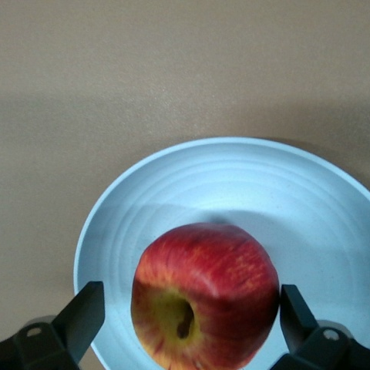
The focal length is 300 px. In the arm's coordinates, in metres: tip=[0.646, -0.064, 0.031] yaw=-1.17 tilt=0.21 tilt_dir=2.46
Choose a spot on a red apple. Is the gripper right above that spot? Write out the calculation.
Red apple: at (205, 297)
Going straight down, the gripper lands at: (192, 300)
Error right in the picture: about 0.013 m
Error up in the picture: about 0.021 m
Picture right, in the arm's axes = (cos(yaw), sin(yaw)) = (cos(-1.17), sin(-1.17)) = (0.390, -0.921)
Picture up, in the arm's axes = (-sin(yaw), cos(yaw)) = (0.921, 0.390)
Move = error right * picture right + error up * picture up = 0.013 * (0.390, -0.921) + 0.021 * (0.921, 0.390) = (0.024, -0.004) m
Target = tip + move = (0.646, -0.064) + (0.024, -0.004) = (0.670, -0.068) m
Length of the move = sqrt(0.024^2 + (-0.004)^2) = 0.024 m
Lined up (within 0.02 m)? 0.024 >= 0.02, so no
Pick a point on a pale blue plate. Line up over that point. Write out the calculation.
Pale blue plate: at (324, 207)
Going straight down, the gripper lands at: (192, 300)
Error right in the picture: about 0.070 m
Error up in the picture: about 0.051 m
Picture right, in the arm's axes = (cos(yaw), sin(yaw)) = (cos(-1.17), sin(-1.17)) = (0.390, -0.921)
Picture up, in the arm's axes = (-sin(yaw), cos(yaw)) = (0.921, 0.390)
Move = error right * picture right + error up * picture up = 0.070 * (0.390, -0.921) + 0.051 * (0.921, 0.390) = (0.074, -0.045) m
Target = tip + move = (0.646, -0.064) + (0.074, -0.045) = (0.720, -0.109) m
Length of the move = sqrt(0.074^2 + (-0.045)^2) = 0.087 m
Lined up to begin with (within 0.02 m)? 0.087 >= 0.02, so no
